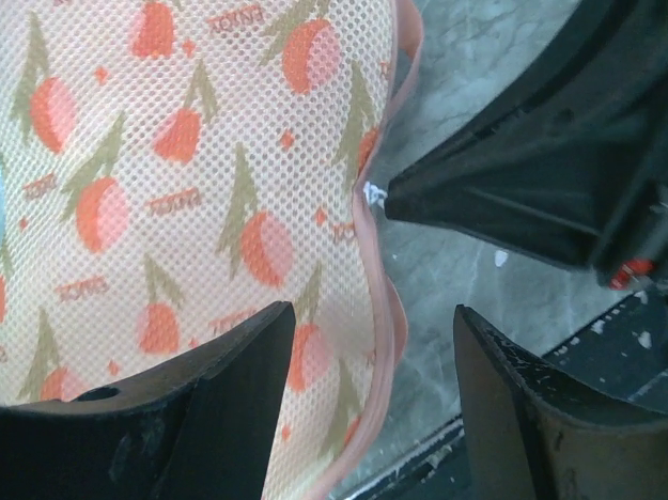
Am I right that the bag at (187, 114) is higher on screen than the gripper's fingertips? Yes.
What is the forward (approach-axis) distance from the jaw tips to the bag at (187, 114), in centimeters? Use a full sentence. The forward distance from the fingertips along the gripper's pointing direction to the bag at (187, 114) is 7.5 centimeters.
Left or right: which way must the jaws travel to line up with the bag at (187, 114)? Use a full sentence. Horizontally, the bag at (187, 114) is offset from the gripper to the left.
